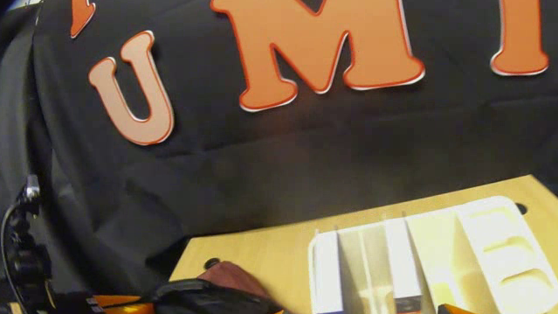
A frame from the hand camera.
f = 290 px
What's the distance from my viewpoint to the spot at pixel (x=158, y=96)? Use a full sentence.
From the lens, the spot at pixel (x=158, y=96) is about 24 inches away.
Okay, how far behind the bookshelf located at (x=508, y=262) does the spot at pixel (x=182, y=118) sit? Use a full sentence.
From the camera, the spot at pixel (x=182, y=118) is more distant than the bookshelf located at (x=508, y=262) by 14 inches.
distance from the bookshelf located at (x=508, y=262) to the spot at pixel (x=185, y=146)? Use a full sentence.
The 3D distance between the bookshelf located at (x=508, y=262) and the spot at pixel (x=185, y=146) comes to 28 inches.
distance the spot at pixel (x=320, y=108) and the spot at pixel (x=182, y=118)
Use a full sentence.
distance from the spot at pixel (x=320, y=108) to the spot at pixel (x=182, y=118) is roughly 13 inches
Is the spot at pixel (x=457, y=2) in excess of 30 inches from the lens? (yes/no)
no
